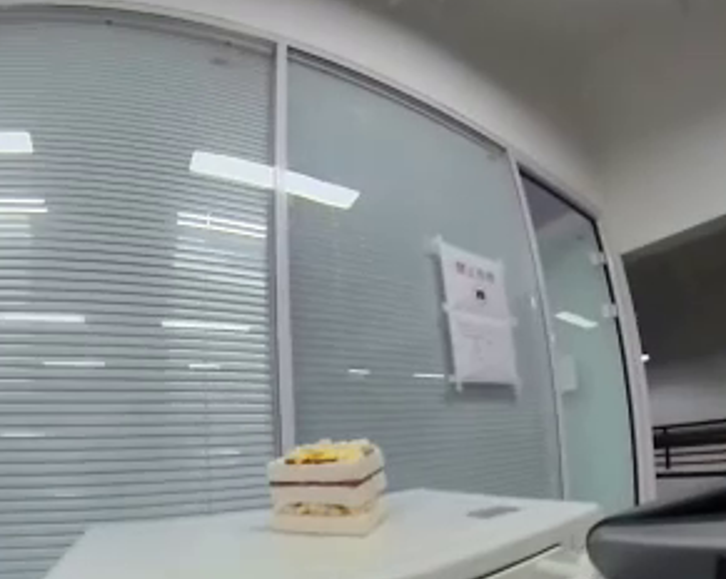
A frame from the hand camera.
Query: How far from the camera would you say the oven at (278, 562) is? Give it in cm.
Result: 17.4 cm
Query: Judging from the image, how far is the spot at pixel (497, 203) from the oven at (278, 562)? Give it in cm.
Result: 157.0 cm
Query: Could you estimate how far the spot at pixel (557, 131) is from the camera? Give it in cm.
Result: 225.1 cm
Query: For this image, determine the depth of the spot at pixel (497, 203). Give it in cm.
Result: 153.8 cm
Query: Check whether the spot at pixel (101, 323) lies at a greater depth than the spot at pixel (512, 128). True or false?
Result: false
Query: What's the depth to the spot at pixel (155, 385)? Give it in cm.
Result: 64.9 cm
